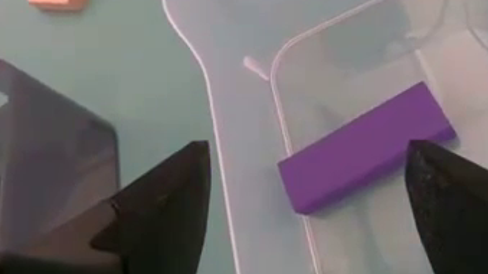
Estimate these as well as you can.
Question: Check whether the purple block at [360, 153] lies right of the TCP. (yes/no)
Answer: yes

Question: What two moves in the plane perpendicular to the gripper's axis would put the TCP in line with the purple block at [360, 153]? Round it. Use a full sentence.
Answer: The in-plane displacement from the gripper axis to the purple block at [360, 153] amounts to 3 centimetres right and 4 centimetres down.

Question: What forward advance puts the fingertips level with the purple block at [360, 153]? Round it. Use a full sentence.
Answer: The approach-axis offset between the TCP and the purple block at [360, 153] is 8 centimetres.

